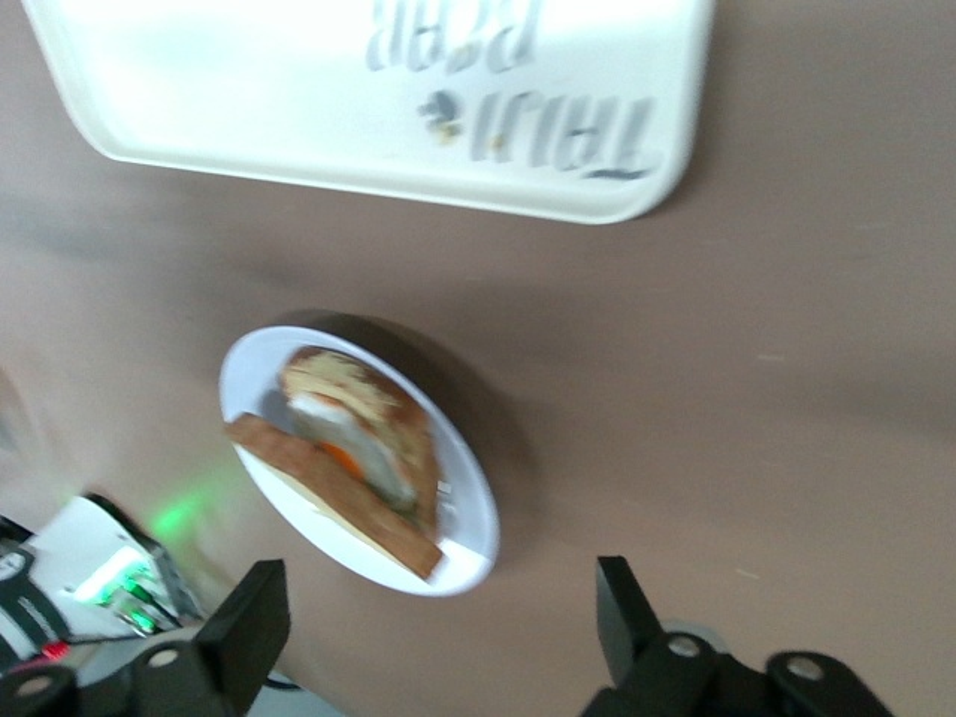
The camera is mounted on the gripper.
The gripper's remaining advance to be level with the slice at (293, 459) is 16 cm.
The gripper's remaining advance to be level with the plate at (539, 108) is 9 cm.
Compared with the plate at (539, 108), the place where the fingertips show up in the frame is lower.
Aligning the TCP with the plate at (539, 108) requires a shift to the right.
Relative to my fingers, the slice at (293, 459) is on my left.
